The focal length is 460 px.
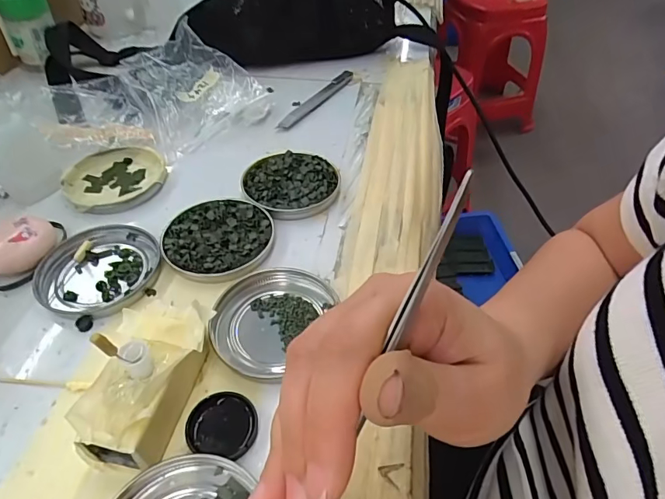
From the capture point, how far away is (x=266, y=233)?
1.094 feet

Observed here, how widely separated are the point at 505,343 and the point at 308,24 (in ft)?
1.539

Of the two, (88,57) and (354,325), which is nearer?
(354,325)

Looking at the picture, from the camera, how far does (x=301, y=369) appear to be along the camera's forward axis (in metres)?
0.149

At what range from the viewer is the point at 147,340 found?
24.4 centimetres

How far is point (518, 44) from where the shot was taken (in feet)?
6.214

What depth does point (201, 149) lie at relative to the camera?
0.426 metres

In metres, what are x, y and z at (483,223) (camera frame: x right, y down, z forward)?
(0.407, -0.070, 1.246)

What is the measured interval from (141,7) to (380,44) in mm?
311

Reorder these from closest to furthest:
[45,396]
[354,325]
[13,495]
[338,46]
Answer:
[354,325] → [13,495] → [45,396] → [338,46]

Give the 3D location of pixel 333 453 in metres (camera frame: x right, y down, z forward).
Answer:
(0.000, 0.058, 0.132)

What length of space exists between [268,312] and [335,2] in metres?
0.399

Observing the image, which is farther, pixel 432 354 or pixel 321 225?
pixel 321 225

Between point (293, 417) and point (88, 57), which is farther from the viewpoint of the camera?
point (88, 57)

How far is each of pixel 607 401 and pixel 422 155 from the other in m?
0.264

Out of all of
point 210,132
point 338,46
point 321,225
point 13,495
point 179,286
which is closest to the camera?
point 13,495

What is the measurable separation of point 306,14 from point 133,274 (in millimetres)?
365

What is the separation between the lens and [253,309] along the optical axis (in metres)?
0.297

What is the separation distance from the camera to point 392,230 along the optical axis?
34.3 centimetres

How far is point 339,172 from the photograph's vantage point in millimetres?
394

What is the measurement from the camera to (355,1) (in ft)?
1.753

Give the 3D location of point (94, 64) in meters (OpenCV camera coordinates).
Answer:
(-0.284, -0.221, 0.551)

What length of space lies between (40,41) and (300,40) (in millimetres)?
292
